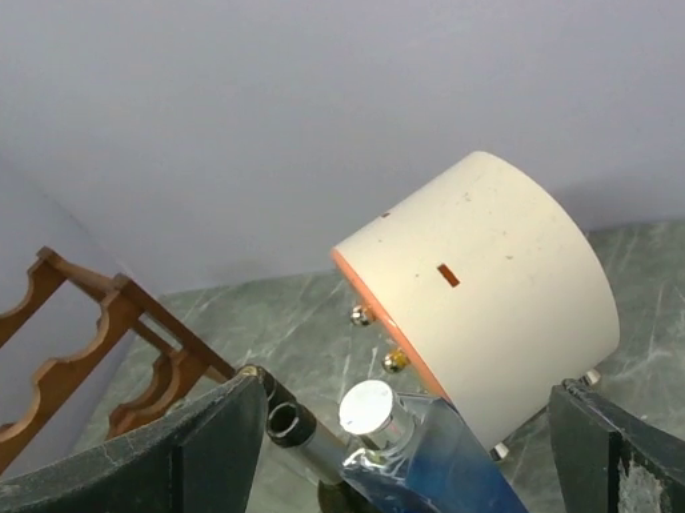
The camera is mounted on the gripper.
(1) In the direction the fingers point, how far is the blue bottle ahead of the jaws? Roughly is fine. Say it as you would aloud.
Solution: six centimetres
